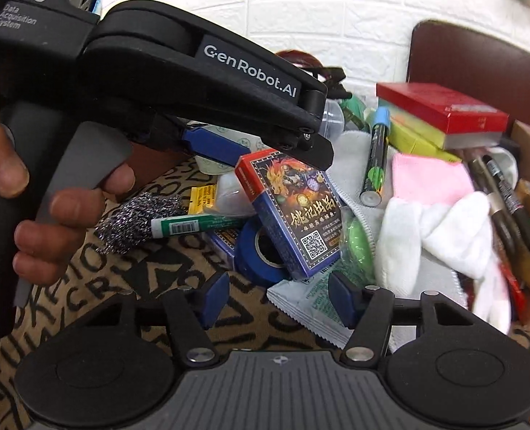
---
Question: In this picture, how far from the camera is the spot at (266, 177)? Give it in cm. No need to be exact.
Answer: 18

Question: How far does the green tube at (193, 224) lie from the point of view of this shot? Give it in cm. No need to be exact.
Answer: 22

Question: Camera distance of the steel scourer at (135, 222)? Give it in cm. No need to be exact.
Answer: 22

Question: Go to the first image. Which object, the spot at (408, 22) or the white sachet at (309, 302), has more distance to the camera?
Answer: spot at (408, 22)

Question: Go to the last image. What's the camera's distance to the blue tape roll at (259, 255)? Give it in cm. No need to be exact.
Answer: 20

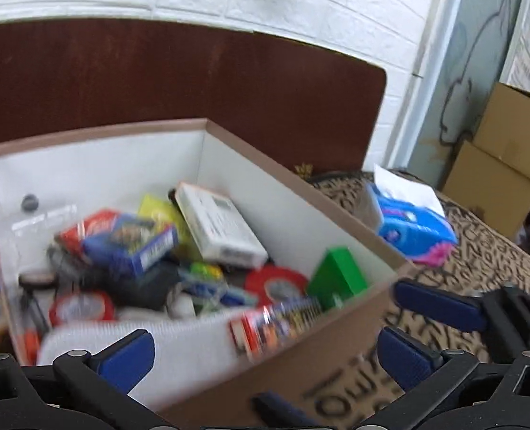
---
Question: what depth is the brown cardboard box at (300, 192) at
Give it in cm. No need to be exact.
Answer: 34

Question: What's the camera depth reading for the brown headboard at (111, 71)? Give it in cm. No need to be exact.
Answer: 33

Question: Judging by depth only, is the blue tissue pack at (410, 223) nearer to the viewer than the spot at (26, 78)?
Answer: no

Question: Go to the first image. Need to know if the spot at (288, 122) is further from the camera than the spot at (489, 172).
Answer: no

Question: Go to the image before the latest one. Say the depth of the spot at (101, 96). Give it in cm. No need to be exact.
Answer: 8

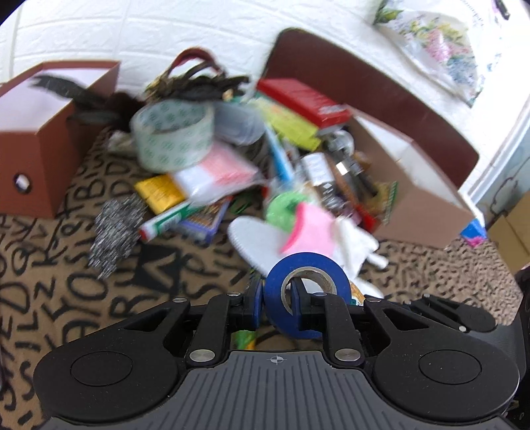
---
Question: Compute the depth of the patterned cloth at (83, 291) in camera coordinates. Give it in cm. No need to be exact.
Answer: 16

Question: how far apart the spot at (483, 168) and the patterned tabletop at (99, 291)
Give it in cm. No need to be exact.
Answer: 133

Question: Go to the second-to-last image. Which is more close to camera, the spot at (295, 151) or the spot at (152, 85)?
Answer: spot at (152, 85)

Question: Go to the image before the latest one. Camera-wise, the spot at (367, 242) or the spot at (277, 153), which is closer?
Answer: spot at (367, 242)

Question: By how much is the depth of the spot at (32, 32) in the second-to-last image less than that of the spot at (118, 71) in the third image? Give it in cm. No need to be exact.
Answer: 5

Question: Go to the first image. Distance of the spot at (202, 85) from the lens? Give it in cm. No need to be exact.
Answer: 7

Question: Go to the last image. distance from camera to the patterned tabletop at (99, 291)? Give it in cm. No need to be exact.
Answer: 17

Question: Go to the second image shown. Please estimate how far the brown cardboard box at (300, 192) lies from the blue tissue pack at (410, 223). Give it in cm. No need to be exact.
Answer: 20

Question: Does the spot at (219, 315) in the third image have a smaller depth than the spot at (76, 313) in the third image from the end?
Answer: yes

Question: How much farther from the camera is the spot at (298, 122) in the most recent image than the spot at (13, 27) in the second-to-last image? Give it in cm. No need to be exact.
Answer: 12

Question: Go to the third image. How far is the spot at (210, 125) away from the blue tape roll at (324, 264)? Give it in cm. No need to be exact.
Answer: 18

